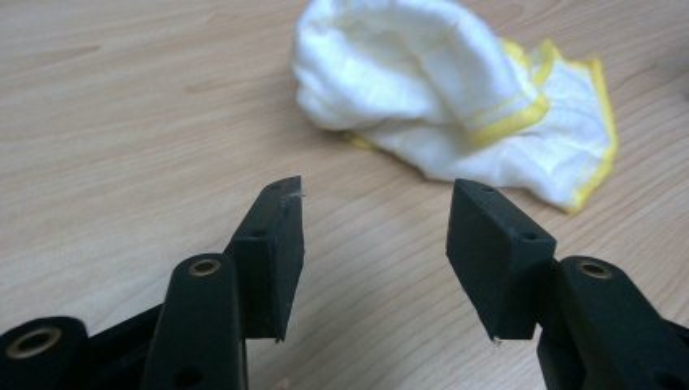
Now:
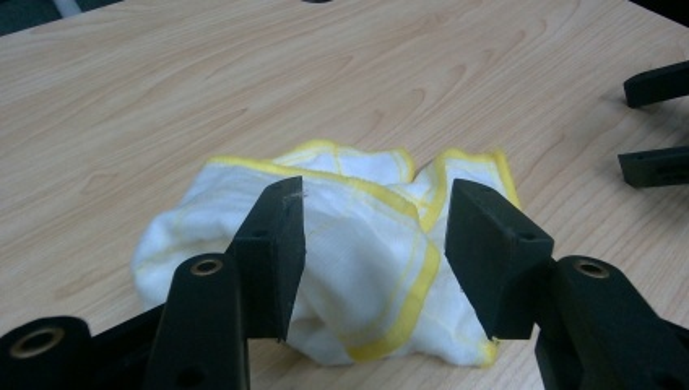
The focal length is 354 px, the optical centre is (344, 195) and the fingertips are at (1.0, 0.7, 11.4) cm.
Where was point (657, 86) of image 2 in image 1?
out of view
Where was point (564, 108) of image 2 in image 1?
[658, 44]
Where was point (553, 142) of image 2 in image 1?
[644, 67]
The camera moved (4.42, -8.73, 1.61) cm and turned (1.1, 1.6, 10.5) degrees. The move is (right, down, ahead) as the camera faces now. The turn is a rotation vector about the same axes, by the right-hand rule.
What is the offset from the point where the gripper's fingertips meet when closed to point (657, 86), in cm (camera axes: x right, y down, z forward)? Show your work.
Match in image 1: out of view, so can't triangulate
Estimated depth ~ 24.9 cm
Right of the camera ~ 22.2 cm
Down from the camera ~ -7.7 cm
Offset = (right, down, depth) - fingertips = (22.2, -7.7, 24.9) - (1.0, 0.7, 11.4) = (21.2, -8.4, 13.5) cm
If I closed now, would that point be between the fingertips? no
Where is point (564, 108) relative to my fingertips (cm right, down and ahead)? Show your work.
Match in image 1: (658, 44)
Lens distortion: small
Corrected for the turn = (658, 44) rotated by (-1.1, -1.6, -10.5) degrees = (607, 3)
Parallax in y = 3 - 108 = -105 px
Pixels from centre = 3 - 195 = -192 px
Depth = (focal length * move down - pixels from centre * move ahead) / parallax = (354 * (-8.73) - (-192) * 1.61) / (-105) = (-3090.42 - (-309.12)) / (-105) = -2781.3 / (-105) = 26.5 cm
Right of the camera ~ 16.6 cm
Down from the camera ~ -6.6 cm
Offset = (right, down, depth) - fingertips = (16.6, -6.6, 26.5) - (1.0, 0.7, 11.4) = (15.6, -7.3, 15.1) cm
If I closed now, would that point be between the fingertips? no
